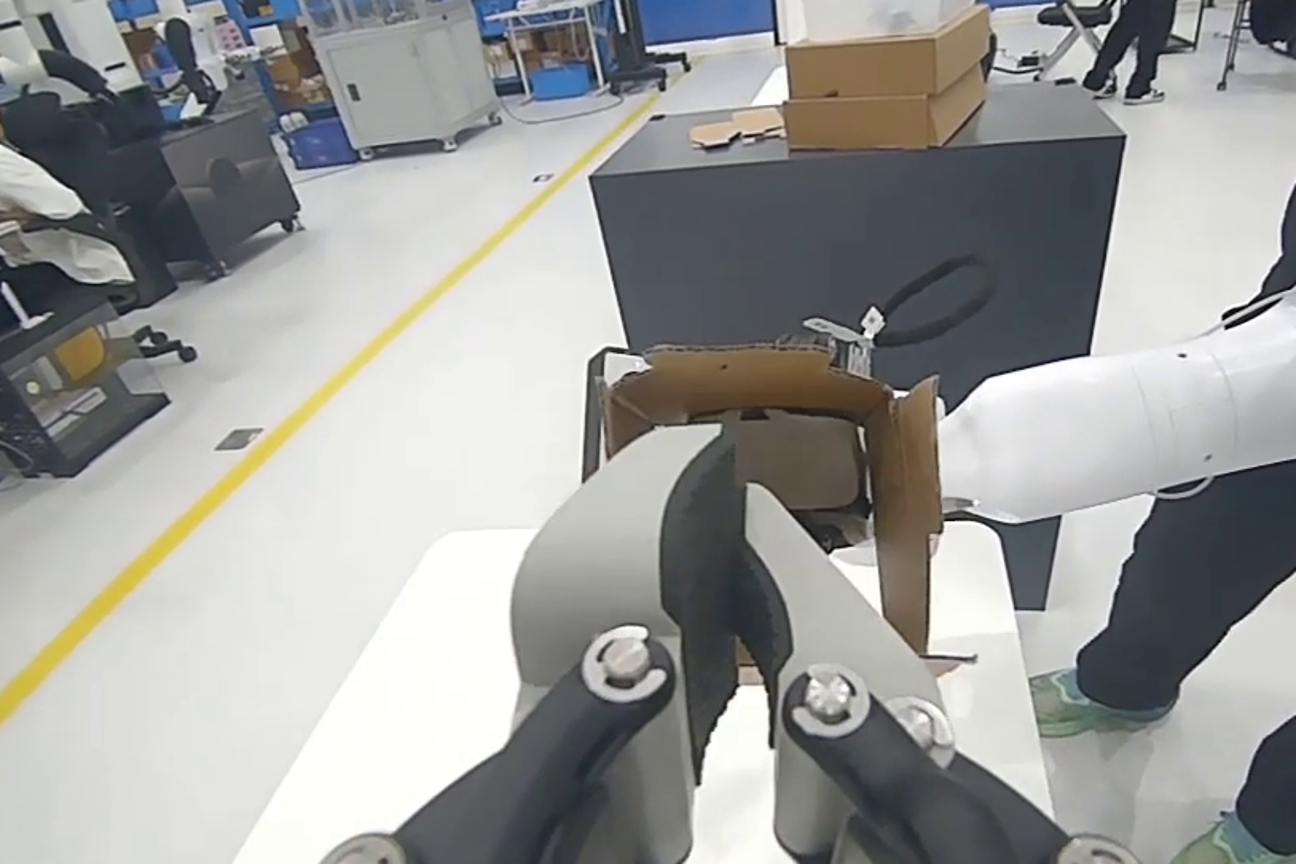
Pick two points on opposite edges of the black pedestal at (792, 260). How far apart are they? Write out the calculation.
True span ≈ 70.8 cm
Edges: (612, 277), (1108, 233)
Apparent span = √((1108 − 612)² + (277 − 233)²) = 498 px
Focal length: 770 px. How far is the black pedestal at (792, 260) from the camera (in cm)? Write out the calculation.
Distance from the camera = focal length × true span ÷ apparent span = 770 × 70.8 ÷ 498 = 109.5 cm
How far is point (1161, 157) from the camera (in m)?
3.43
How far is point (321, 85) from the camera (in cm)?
506.7
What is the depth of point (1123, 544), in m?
1.62
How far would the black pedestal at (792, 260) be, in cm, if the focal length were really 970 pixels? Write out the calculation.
Distance from the camera = focal length × true span ÷ apparent span = 970 × 70.8 ÷ 498 = 137.9 cm
